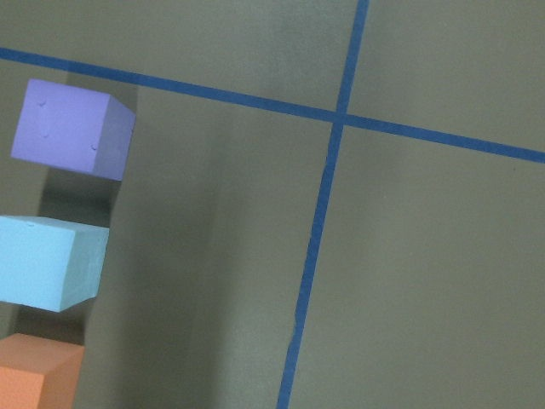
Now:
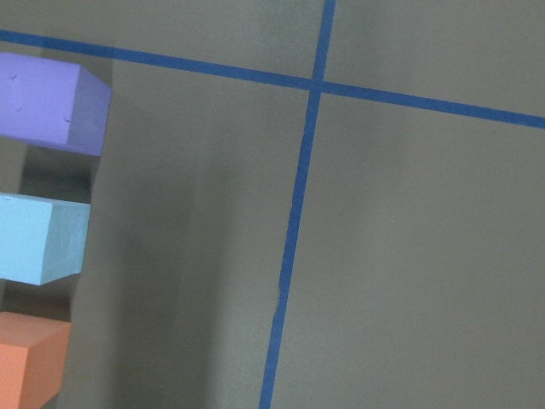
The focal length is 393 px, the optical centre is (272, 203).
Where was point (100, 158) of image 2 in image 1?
[121, 182]
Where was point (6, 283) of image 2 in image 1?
[22, 306]
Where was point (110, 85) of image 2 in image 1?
[134, 110]
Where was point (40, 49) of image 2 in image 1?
[66, 73]
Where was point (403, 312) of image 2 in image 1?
[419, 348]
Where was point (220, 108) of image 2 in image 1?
[243, 137]
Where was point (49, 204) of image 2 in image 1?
[72, 232]
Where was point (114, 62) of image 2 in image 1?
[139, 88]
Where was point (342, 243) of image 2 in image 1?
[360, 276]
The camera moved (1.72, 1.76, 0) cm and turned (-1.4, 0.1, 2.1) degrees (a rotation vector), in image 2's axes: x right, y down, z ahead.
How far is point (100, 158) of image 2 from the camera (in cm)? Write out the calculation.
Match in image 1: (121, 182)
Lens distortion: small
Without the rotation = (121, 182) rotated by (1.4, -0.1, -2.1) degrees = (119, 178)
Shift in y = 178 - 158 = 20 px
Pixels from centre = 178 - 203 = -25 px
Depth = (focal length · move down - pixels from centre · move ahead) / shift = (393 · 1.76 - (-25) · 0) / 20 = (691.68 - 0) / 20 = 691.68 / 20 = 34.6 cm
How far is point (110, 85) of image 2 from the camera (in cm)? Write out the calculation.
Match in image 1: (134, 110)
Lens distortion: small
Without the rotation = (134, 110) rotated by (1.4, -0.1, -2.1) degrees = (129, 105)
Shift in y = 105 - 85 = 20 px
Pixels from centre = 105 - 203 = -98 px
Depth = (focal length · move down - pixels from centre · move ahead) / shift = (393 · 1.76 - (-98) · 0) / 20 = (691.68 - 0) / 20 = 691.68 / 20 = 34.6 cm
